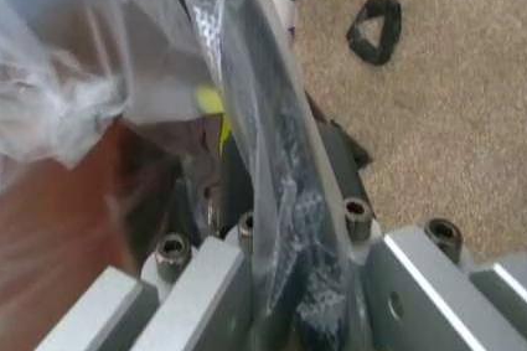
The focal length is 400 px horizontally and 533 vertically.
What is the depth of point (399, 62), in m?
0.443
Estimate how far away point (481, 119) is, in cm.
38.1
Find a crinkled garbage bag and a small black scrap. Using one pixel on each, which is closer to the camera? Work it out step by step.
Crinkled garbage bag: at (46, 0), depth ≈ 15.1 cm
Small black scrap: at (386, 8), depth ≈ 47.1 cm
Compare the depths: 15.1 < 47.1
Closer: crinkled garbage bag
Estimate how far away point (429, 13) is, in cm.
44.1
